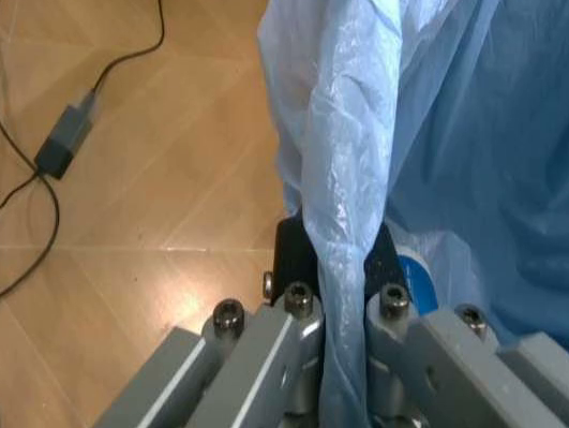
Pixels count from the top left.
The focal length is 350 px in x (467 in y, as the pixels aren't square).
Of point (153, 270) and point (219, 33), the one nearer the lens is point (153, 270).
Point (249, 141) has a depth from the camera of 35.3 in.
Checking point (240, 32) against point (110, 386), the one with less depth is point (110, 386).
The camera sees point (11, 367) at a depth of 28.0 in.
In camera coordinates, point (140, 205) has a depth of 32.3 in.
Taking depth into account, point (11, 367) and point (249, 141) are 24.2 in apart.
